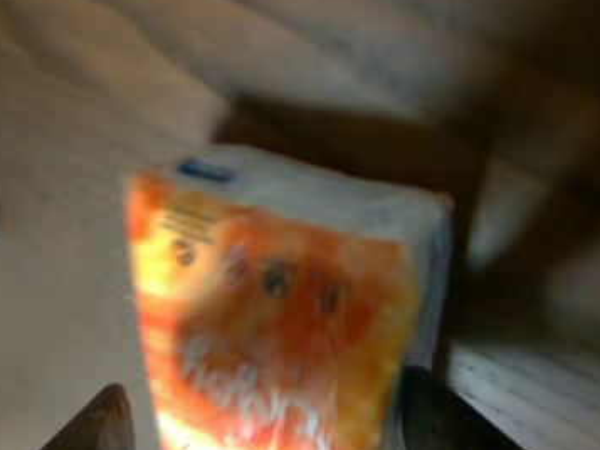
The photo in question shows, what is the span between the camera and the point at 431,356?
102 mm

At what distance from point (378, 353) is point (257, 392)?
0.020 m

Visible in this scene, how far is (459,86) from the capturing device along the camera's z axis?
0.087 meters

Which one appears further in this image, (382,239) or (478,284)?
(478,284)

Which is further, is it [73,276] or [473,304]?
[73,276]

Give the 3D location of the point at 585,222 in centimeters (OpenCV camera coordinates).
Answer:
(4.3, 0.0, 8.7)

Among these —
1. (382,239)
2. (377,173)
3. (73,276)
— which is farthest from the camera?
(73,276)

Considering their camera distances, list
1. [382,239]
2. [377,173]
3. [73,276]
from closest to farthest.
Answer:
[382,239] < [377,173] < [73,276]

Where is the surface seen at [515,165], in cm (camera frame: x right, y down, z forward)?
(3.3, -0.9, 8.8)

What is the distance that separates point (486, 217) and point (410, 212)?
0.62 inches

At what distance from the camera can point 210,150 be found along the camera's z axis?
10.6 centimetres

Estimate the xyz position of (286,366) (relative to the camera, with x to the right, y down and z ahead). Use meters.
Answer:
(-0.002, 0.021, 0.082)

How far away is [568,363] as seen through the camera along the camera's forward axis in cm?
9.7

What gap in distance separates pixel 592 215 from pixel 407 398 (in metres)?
0.039

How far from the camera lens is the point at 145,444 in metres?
0.079

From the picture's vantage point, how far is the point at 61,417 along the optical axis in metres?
0.194

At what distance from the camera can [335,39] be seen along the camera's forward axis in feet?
0.303

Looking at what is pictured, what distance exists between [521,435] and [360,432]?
0.142 feet

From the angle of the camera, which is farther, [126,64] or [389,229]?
[126,64]

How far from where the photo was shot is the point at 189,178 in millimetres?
92

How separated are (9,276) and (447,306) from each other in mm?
140

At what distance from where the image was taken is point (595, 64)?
0.078m

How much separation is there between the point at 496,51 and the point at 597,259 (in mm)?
36
